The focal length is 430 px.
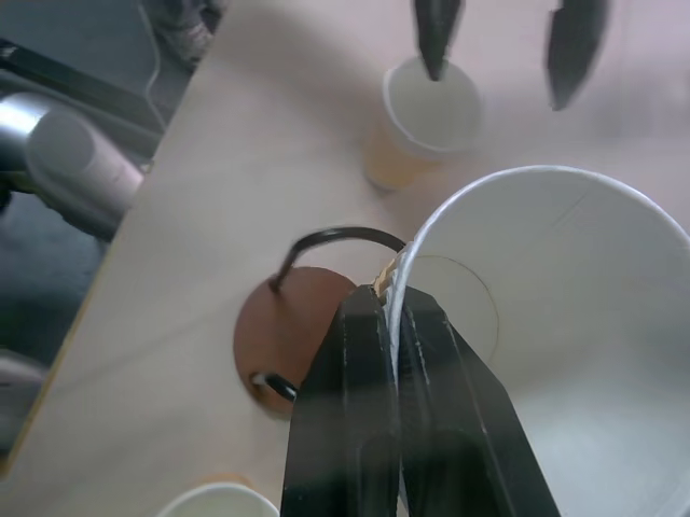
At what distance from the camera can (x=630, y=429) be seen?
0.105 m

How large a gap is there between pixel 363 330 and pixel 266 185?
10.53 inches

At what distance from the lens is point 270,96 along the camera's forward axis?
13.41 inches

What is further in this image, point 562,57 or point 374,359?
point 562,57

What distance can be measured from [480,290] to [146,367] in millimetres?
222

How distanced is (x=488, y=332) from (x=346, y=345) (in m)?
0.097

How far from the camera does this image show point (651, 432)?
10.1cm

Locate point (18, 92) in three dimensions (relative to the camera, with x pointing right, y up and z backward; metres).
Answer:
(-0.295, 0.155, -0.388)

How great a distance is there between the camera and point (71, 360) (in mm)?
263

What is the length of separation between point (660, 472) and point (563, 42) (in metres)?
0.183

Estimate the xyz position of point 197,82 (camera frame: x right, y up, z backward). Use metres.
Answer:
(-0.109, 0.137, -0.327)

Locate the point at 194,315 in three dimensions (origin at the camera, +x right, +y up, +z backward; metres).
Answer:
(-0.097, -0.038, -0.287)

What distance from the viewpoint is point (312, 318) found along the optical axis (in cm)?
29.8

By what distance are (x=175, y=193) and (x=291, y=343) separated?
13.5cm

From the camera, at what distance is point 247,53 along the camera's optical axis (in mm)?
344

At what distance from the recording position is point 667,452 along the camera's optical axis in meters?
0.096

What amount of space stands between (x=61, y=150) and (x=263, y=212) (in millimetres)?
229

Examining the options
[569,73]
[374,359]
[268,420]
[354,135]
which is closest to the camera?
[374,359]

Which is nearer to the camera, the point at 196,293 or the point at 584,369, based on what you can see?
the point at 584,369

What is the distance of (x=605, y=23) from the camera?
182mm

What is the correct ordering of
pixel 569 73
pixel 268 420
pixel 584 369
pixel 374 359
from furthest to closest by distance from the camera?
pixel 268 420
pixel 569 73
pixel 584 369
pixel 374 359

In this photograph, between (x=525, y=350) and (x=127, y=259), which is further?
(x=127, y=259)

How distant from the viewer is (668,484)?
3.73 inches
